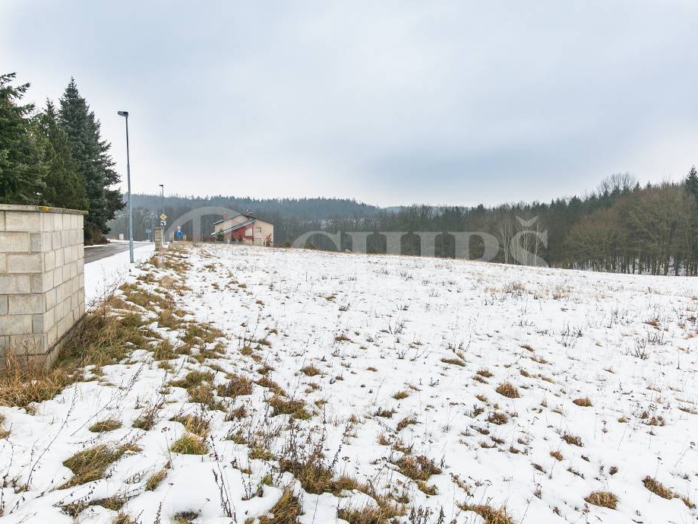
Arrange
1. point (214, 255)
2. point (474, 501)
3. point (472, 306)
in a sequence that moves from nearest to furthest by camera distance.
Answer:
point (474, 501)
point (472, 306)
point (214, 255)

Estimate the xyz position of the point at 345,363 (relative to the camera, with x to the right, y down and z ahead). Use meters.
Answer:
(-0.05, 1.83, 6.52)

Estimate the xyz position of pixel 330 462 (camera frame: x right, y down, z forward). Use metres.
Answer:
(-0.19, 2.00, 3.62)

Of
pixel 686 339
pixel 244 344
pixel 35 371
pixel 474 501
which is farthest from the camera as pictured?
pixel 686 339

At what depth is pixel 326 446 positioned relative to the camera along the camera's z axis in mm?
3934

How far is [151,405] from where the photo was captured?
417cm

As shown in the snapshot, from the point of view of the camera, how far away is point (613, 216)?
4908 cm

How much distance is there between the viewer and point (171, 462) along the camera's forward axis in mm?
3253

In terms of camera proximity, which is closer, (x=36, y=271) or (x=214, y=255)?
(x=36, y=271)

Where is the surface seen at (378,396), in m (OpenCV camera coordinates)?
(0.44, 2.00, 5.39)

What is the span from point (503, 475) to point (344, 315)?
20.4 ft

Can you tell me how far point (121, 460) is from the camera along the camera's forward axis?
320 cm

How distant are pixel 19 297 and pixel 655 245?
55.1 meters

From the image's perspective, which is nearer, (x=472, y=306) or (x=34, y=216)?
(x=34, y=216)

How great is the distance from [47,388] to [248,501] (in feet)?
9.56

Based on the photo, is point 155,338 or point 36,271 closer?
point 36,271

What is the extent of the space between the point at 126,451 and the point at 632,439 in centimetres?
586

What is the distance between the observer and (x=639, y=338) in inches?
343

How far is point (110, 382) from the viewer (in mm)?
4661

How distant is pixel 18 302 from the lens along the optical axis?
172 inches

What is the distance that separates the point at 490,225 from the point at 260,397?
214ft

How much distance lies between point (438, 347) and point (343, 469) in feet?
15.3

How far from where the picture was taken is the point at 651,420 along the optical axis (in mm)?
5074
